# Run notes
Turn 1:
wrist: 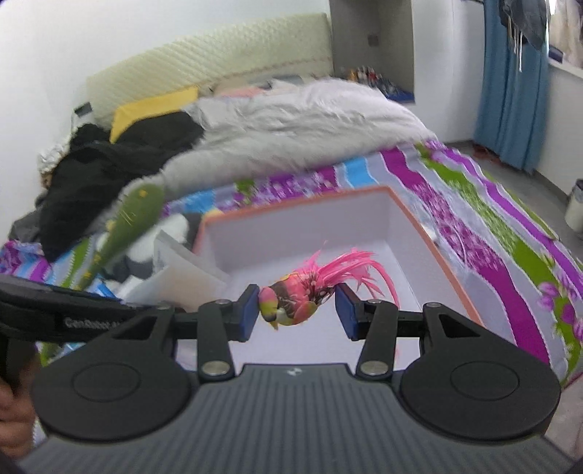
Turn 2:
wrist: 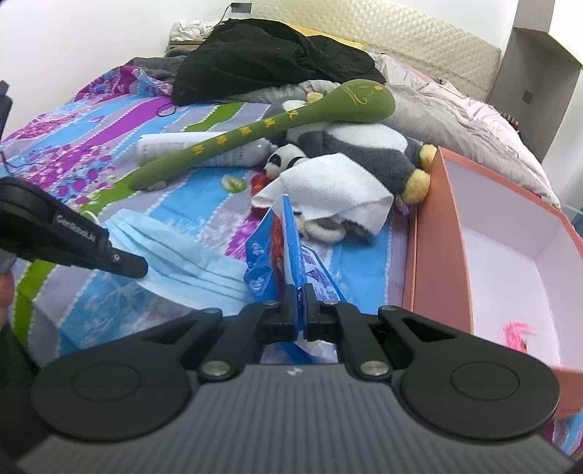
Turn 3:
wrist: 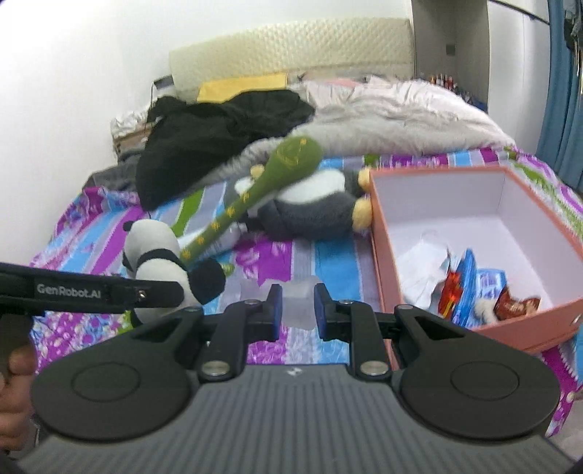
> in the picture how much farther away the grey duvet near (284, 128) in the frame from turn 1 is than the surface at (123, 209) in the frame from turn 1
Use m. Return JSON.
{"estimate_m": 0.421}
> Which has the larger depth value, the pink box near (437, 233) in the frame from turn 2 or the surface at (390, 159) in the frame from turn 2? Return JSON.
{"estimate": "surface at (390, 159) in the frame from turn 2"}
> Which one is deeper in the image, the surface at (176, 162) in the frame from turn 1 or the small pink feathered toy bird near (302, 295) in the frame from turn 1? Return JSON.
{"estimate": "surface at (176, 162) in the frame from turn 1"}
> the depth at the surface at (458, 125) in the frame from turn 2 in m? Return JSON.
{"estimate_m": 0.589}
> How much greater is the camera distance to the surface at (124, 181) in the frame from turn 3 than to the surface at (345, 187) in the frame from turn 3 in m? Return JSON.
{"estimate_m": 0.337}
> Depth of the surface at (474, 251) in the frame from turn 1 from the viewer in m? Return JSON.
{"estimate_m": 0.412}
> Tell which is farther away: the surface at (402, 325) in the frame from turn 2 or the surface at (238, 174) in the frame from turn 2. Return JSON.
{"estimate": "surface at (238, 174) in the frame from turn 2"}
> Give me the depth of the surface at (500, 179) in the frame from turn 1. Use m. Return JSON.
{"estimate_m": 1.532}
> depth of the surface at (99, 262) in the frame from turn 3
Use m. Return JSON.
{"estimate_m": 0.537}
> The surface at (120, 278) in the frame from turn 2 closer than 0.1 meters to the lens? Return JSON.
{"estimate": false}
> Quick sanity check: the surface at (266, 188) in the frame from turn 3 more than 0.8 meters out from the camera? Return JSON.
{"estimate": false}
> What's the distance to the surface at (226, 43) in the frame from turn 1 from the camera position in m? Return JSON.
{"estimate_m": 1.482}
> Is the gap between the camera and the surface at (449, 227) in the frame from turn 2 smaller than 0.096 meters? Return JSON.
{"estimate": false}
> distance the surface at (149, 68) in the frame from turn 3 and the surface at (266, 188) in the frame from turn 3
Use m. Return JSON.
{"estimate_m": 2.034}
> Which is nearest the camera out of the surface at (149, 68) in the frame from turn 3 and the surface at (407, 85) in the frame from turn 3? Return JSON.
{"estimate": "surface at (407, 85) in the frame from turn 3"}
